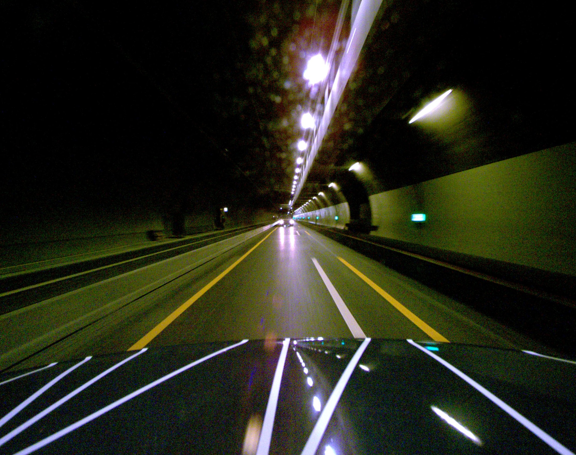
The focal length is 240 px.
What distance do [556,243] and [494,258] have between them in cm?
170

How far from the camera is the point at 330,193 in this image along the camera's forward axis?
2980 centimetres

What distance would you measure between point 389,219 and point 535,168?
9.48 metres

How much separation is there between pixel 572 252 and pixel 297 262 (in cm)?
700

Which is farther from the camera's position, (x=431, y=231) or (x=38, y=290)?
(x=431, y=231)

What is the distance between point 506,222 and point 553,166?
1.98m

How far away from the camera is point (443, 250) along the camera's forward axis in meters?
9.71

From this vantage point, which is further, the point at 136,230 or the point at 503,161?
the point at 136,230

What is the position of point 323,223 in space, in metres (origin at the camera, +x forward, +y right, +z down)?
(43.75, 6.54, -0.85)

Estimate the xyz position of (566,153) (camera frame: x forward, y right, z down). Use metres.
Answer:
(5.24, 6.20, -1.64)

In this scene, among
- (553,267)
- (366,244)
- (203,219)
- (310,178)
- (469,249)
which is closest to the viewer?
(553,267)

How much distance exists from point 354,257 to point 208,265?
5684 millimetres

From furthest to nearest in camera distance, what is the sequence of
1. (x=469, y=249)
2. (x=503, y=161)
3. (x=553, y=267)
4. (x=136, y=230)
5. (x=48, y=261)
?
(x=136, y=230) > (x=48, y=261) > (x=469, y=249) > (x=503, y=161) > (x=553, y=267)

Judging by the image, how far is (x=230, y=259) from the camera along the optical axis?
9.85 meters

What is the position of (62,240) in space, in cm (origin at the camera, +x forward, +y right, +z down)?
(1086, -1023, 59)

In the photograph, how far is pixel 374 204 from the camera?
57.8 feet

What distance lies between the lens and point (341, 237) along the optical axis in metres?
18.1

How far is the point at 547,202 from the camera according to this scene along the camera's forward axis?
5.89 meters

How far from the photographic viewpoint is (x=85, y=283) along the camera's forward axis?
670 cm

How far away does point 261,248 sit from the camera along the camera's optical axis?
12.7 metres

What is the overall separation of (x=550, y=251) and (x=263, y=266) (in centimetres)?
767

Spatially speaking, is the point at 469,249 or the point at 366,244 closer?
the point at 469,249

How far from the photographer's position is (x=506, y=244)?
23.0 ft
